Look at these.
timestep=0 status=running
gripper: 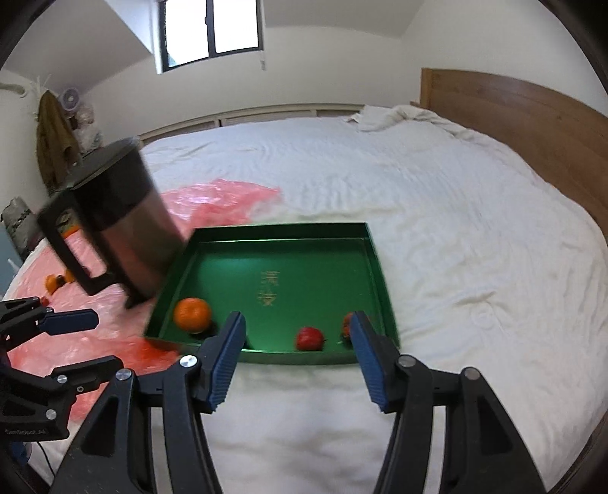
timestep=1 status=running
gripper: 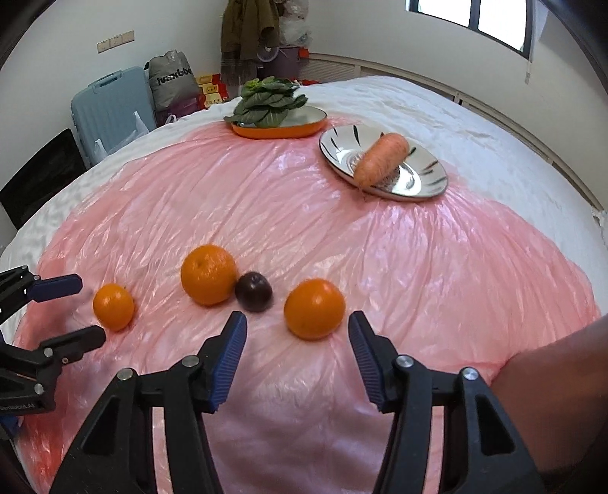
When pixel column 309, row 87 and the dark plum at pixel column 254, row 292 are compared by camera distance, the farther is pixel column 309, row 87.
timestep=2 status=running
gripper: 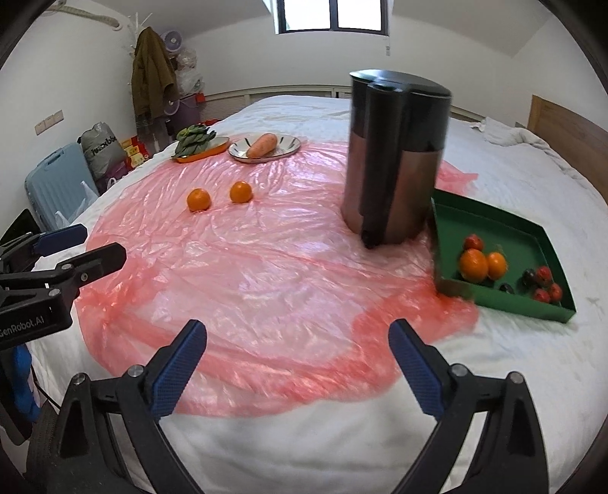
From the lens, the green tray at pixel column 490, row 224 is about 33.1 cm away.
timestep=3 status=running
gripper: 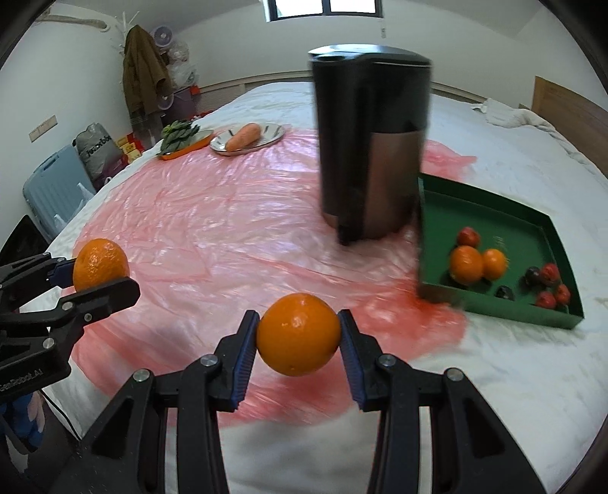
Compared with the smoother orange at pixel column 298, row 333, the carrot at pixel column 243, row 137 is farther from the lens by 39.8 cm.
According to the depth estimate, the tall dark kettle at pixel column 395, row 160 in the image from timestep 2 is 19.6 cm from the camera.
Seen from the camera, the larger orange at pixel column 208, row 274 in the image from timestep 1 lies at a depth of 15.5 cm.
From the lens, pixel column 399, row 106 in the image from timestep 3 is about 16.3 cm away.
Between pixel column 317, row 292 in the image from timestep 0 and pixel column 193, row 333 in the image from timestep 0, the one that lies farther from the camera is pixel column 317, row 292 in the image from timestep 0.
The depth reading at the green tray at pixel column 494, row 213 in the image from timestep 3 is 29.1 cm.
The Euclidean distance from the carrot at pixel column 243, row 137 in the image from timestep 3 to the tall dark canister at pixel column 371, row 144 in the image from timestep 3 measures 39.2 cm.
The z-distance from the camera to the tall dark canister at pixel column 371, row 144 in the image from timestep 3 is 19.7 cm.
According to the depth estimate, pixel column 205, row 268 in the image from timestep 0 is 35.2 cm from the camera.
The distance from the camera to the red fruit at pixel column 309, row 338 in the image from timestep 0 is 23.0 cm.
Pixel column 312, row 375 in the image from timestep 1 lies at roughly 13.2 cm from the camera.
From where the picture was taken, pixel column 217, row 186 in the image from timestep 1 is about 23.0 cm away.
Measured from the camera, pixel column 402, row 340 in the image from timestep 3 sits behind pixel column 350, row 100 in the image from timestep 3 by 3.8 cm.
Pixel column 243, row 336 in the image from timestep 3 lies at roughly 9.4 cm from the camera.
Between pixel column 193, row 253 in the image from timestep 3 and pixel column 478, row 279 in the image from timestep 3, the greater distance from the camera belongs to pixel column 193, row 253 in the image from timestep 3.
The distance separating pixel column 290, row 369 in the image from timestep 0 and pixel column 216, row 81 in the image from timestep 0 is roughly 204.2 cm.
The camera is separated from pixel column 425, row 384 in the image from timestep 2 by 6.9 cm.
